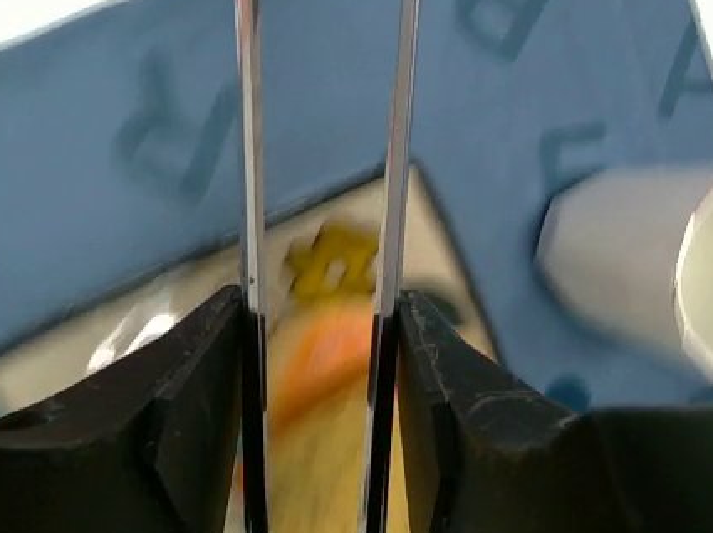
which is deeper point 217,488 or point 52,336 point 52,336
which is deeper point 333,114 or point 108,431 point 333,114
which is deeper point 559,439 or point 294,170 point 294,170
In this picture, how far from the camera is point 10,399? Round it. about 11in
How far off is point 333,114 from point 52,336? Round it. about 6in
